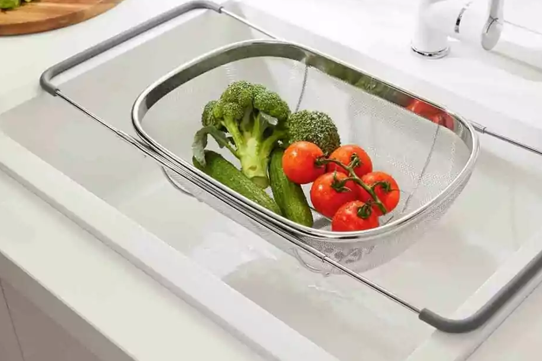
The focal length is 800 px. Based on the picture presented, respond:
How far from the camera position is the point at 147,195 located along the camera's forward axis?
1.07m

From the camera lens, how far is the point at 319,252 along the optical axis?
73 cm

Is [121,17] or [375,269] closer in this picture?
[375,269]

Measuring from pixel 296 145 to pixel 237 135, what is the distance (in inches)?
3.6

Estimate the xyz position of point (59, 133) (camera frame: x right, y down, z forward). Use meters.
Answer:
(-0.27, -0.06, 1.01)

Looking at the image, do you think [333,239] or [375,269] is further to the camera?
[375,269]

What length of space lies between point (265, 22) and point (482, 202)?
1.34 feet

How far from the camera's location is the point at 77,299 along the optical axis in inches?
27.8

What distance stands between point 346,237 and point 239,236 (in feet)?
0.86

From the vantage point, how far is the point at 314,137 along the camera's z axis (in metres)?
0.90

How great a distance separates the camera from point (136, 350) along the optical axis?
2.17ft

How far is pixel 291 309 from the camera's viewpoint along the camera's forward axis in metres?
0.89

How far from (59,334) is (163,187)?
333 millimetres

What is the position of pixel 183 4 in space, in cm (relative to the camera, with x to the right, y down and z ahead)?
(-12, -25, 113)

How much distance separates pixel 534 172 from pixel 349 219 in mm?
238

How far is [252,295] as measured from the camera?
91 centimetres

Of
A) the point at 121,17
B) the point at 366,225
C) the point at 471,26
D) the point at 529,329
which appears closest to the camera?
the point at 529,329

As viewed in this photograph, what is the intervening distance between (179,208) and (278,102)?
0.21 meters

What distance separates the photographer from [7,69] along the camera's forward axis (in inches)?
40.7

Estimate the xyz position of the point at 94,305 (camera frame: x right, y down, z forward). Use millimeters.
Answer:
(-154, 110, 701)

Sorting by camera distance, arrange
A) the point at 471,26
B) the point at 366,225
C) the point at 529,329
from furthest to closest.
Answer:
the point at 471,26 → the point at 366,225 → the point at 529,329

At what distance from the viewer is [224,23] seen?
115 centimetres
